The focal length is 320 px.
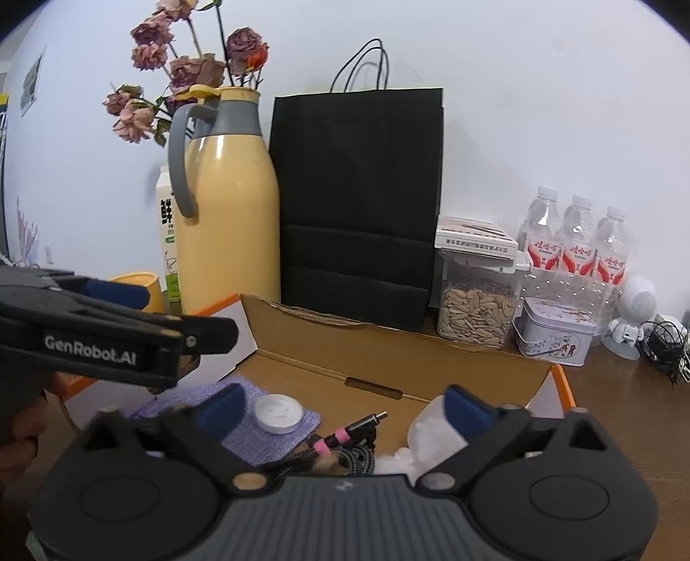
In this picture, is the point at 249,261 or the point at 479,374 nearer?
the point at 479,374

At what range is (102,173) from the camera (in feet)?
2.299

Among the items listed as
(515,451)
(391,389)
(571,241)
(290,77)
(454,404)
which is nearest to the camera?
(515,451)

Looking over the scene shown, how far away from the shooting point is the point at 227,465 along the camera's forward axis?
61mm

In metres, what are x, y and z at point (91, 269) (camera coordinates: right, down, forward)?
(-0.907, -0.151, 0.871)

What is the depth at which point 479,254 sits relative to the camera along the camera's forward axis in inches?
13.23

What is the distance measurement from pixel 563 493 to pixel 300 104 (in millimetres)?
492

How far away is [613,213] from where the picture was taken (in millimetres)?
348

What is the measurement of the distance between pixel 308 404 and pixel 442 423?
0.142 metres

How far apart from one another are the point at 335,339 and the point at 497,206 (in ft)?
1.130

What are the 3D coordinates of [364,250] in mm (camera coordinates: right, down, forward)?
(25, -83, 424)

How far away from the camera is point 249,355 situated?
34.9 cm

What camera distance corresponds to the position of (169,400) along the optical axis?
0.243 meters

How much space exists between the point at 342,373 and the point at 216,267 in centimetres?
18.2

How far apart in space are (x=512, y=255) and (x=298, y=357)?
0.264 m

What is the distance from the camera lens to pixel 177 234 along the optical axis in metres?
0.342

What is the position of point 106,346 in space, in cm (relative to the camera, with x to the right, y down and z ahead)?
(-8.1, 1.2, 8.6)

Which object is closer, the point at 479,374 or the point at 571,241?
the point at 479,374

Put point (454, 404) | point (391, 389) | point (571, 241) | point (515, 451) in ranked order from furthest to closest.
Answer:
point (571, 241) > point (391, 389) > point (454, 404) > point (515, 451)

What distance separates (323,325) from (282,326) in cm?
4.9

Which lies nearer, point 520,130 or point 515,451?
point 515,451

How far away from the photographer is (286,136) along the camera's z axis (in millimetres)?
411

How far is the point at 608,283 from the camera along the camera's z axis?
14.45 inches
